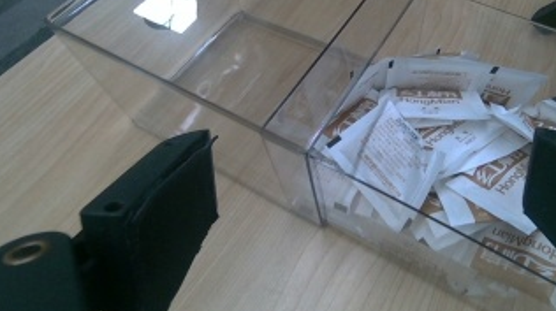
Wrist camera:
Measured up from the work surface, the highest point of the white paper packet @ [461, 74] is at 7.1 centimetres.
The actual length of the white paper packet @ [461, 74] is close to 6.4 centimetres.
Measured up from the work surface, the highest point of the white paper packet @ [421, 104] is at 6.6 centimetres.
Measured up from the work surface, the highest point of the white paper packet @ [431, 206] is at 7.7 centimetres.
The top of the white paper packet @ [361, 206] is 5.4 centimetres above the work surface.
